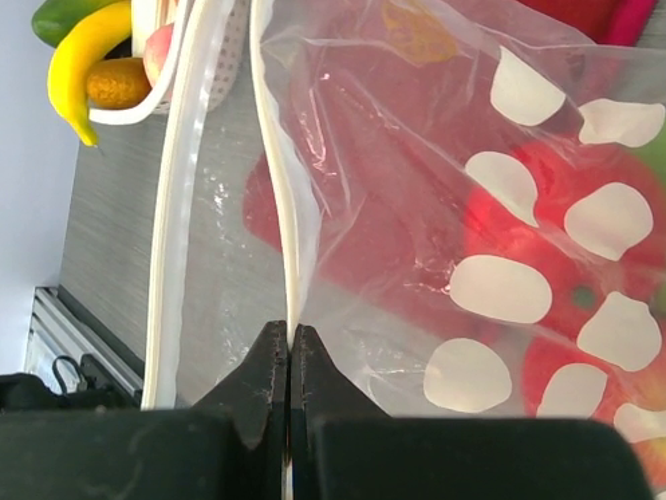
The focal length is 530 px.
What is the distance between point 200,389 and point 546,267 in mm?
380

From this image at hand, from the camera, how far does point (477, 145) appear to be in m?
0.256

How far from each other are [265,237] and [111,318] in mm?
307

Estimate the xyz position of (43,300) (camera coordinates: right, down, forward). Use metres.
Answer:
(-0.453, 0.079, 0.789)

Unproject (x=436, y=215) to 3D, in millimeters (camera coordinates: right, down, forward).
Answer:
(49, -16, 253)

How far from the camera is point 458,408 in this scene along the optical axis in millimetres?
244

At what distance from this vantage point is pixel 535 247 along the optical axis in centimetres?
24.7

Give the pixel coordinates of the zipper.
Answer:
(279, 153)

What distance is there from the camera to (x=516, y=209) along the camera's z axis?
251 mm

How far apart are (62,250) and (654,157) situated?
2.694 ft

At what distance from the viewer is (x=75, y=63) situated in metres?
0.479

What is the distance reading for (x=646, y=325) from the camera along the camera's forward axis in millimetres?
242

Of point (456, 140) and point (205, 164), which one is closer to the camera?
point (456, 140)

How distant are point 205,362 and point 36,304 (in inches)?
17.91

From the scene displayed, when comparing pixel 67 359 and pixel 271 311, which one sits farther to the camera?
pixel 67 359

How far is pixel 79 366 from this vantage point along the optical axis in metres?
0.682

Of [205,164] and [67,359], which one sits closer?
[205,164]

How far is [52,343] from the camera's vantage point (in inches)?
30.03
